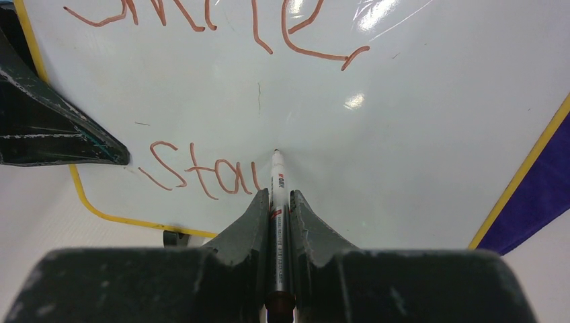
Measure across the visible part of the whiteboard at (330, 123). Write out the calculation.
True size: about 31.3 cm
Edges: (99, 123), (547, 123)
Size in the image = 547 - 99 = 448 px
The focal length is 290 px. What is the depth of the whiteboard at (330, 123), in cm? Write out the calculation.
Distance from the camera = focal length * true size / size in the image = 290 * 31.3 / 448 = 20.3 cm
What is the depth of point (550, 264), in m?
0.284
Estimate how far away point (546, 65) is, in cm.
16.9
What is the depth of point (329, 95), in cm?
19.1
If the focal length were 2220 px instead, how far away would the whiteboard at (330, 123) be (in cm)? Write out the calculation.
Distance from the camera = focal length * true size / size in the image = 2220 * 31.3 / 448 = 155.1 cm
